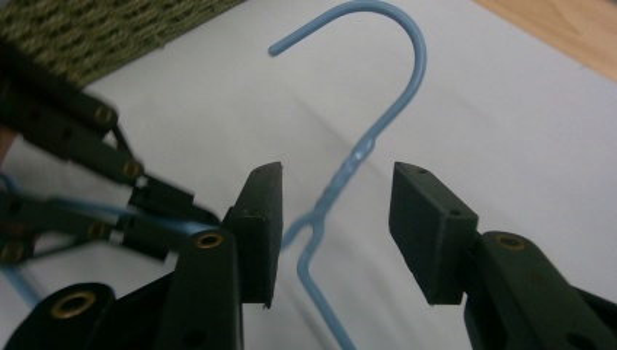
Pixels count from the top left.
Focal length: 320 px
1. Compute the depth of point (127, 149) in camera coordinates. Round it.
13 cm.
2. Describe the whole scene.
A blue hanger lies on a plain white surface, with its neck between the black jaws of the camera's gripper. Another dark jointed gripper or arm reaches in from the left near the hanger. A green woven item is at the top left, and a strip of light wood shows at the top right.
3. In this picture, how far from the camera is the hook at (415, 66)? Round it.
21 cm.
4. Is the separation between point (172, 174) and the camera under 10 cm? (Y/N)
N.
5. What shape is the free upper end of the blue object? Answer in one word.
Hooked
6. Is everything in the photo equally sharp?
No, the dark arm on the left and the green woven item at the top left look blurrier than the middle of the scene.
